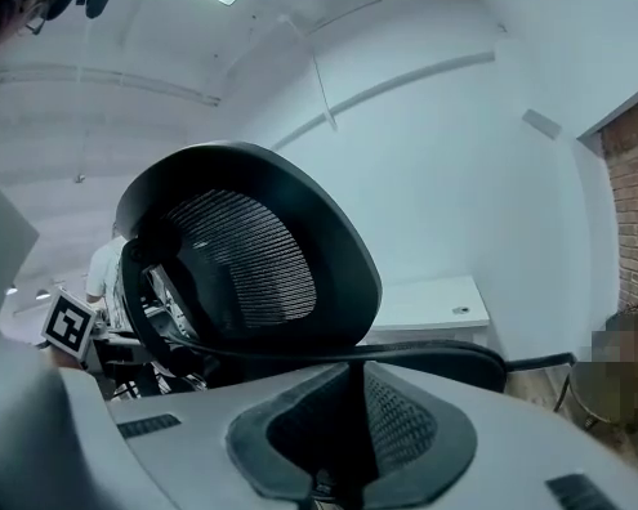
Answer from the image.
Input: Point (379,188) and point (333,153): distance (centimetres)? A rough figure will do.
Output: About 47 cm
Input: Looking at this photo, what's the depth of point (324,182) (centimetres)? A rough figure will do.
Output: About 147 cm
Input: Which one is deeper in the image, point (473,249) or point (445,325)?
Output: Point (473,249)
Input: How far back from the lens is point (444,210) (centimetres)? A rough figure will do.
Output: About 100 cm
